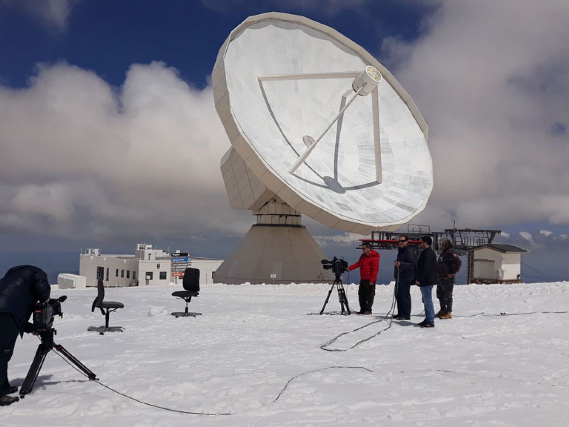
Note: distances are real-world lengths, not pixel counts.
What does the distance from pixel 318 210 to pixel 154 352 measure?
13.1 metres

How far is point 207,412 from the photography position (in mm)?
4952

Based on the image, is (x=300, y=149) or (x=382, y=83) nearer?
(x=300, y=149)

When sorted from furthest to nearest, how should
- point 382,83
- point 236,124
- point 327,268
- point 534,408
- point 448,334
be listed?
point 382,83 > point 236,124 > point 327,268 > point 448,334 > point 534,408

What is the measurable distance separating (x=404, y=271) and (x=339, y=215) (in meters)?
9.40

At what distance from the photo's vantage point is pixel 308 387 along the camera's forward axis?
5.76 metres

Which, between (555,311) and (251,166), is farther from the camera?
(251,166)

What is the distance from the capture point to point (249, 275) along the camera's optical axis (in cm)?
2839

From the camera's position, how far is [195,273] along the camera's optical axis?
12.5m

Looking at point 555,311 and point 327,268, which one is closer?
point 555,311

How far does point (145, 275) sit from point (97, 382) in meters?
49.5

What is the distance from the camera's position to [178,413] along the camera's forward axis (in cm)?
491

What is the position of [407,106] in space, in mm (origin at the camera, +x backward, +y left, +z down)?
(-29018, -6835, -5982)

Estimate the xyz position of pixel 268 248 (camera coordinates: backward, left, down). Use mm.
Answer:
(-29053, 930, 1995)

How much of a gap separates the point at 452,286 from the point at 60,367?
8001 mm

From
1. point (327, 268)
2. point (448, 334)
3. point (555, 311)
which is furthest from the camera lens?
point (327, 268)

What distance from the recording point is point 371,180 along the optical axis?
978 inches

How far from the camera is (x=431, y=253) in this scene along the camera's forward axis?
35.1ft

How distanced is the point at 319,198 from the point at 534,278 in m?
27.4

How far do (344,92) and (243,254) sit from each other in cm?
1049

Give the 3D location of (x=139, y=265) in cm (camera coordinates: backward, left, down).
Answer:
(-5338, 1523, 546)

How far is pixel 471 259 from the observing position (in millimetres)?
39628

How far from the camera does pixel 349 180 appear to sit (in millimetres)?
24174
